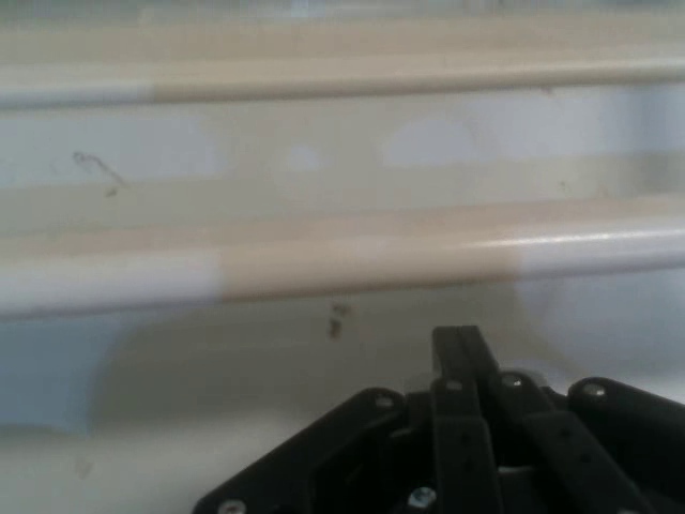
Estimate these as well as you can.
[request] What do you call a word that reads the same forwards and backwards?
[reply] A word that reads the same in both directions is called a palindrome.
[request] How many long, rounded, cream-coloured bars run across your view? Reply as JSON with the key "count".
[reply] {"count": 2}
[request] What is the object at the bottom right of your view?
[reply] A black gripper with screws
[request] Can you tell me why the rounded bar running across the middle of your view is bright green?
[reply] It isn't bright green; the bar across the middle is a pale cream or beige.
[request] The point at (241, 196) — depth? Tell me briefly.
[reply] Approximately 0.296m.
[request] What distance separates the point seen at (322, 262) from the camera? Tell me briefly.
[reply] Looks like 0.150m.
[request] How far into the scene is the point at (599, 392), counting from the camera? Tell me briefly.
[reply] Approximately 0.137m.
